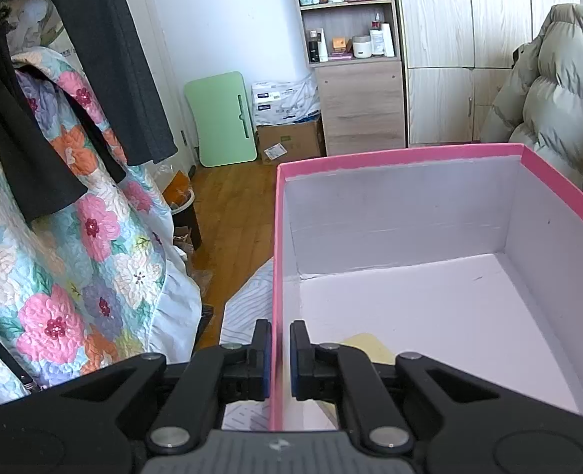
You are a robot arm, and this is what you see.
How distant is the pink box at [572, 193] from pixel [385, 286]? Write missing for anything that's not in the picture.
approximately 171 millimeters
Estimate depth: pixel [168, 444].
approximately 54 millimeters
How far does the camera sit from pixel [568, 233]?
approximately 209 millimeters
